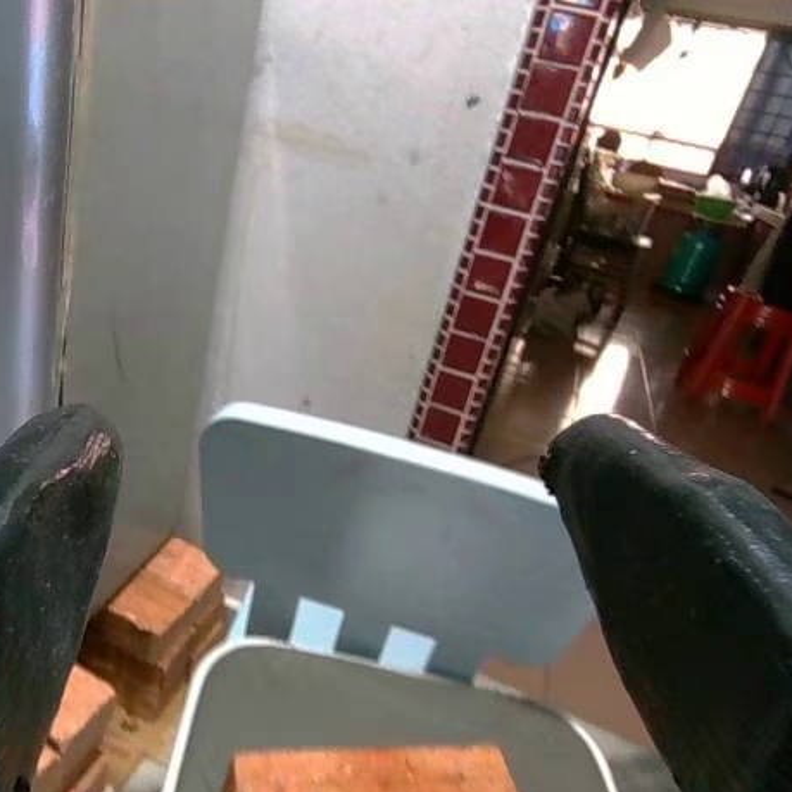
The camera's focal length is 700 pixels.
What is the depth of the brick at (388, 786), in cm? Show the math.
Actual span ~ 20.7 cm
Opposite edges: (228, 786), (515, 786)
Span in pixels = 515 - 228 = 287 px
Distance = focal length * actual span / span in pixels = 700 * 20.7 / 287 = 50.5 cm
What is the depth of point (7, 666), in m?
0.064
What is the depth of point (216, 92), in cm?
80.9
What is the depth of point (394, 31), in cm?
79.2
